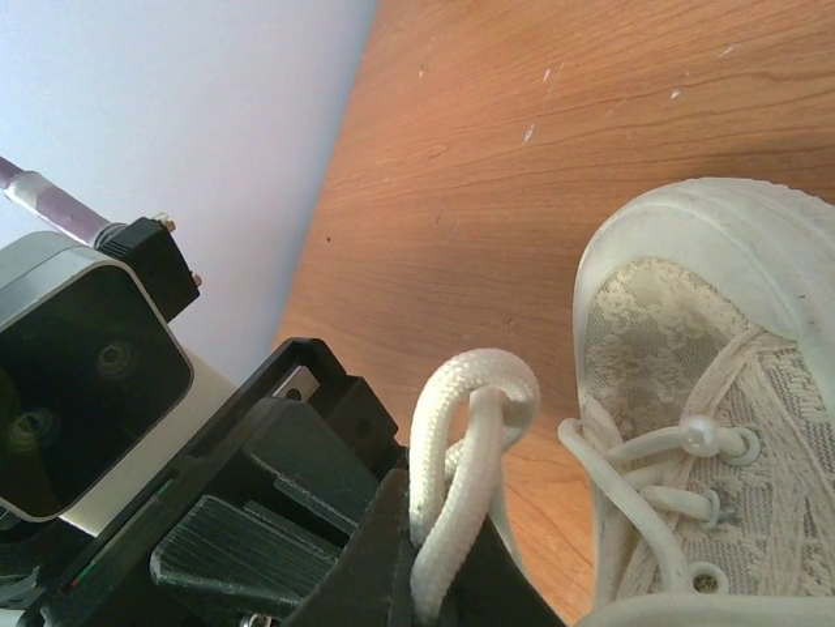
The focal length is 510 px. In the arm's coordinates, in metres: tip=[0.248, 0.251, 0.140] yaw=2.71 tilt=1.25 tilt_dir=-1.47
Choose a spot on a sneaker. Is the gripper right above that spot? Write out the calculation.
Sneaker: at (702, 438)
Where the gripper would land: (644, 521)
Error right in the picture ≈ 0.019 m
Error up in the picture ≈ 0.016 m
Picture right, in the arm's axes = (cos(yaw), sin(yaw)) = (cos(2.71), sin(2.71)) = (-0.908, 0.418)
Picture up, in the arm's axes = (-sin(yaw), cos(yaw)) = (-0.418, -0.908)
Move = error right × picture right + error up × picture up = 0.019 × (-0.908, 0.418) + 0.016 × (-0.418, -0.908) = (-0.024, -0.007) m
Goal = tip + move = (0.248, 0.251) + (-0.024, -0.007) = (0.224, 0.244) m
Distance to move = √((-0.024)² + (-0.007)²) = 0.025 m
Lined up (within 0.02 m)? 0.025 ≥ 0.02, so no
